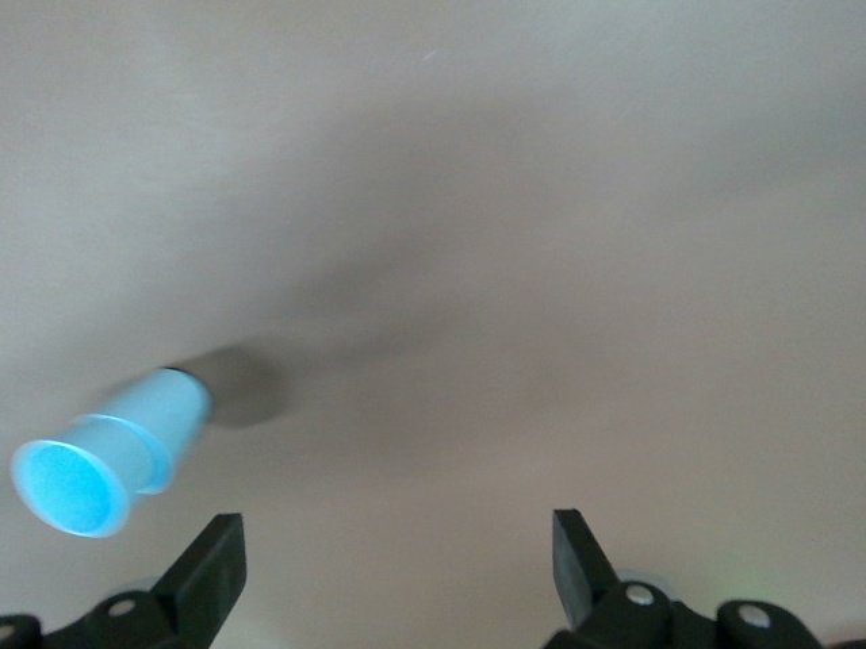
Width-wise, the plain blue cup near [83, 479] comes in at 0.067m.
